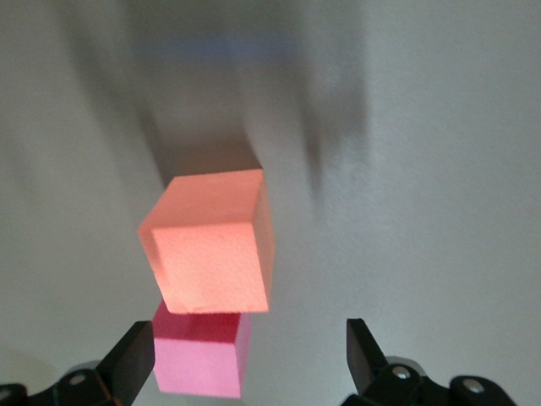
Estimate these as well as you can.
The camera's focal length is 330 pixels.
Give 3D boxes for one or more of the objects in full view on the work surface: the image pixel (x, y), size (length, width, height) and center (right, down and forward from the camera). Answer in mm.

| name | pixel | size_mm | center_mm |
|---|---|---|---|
| orange cube | [208, 242] | [60, 60, 62] | [-30, 19, 196] |

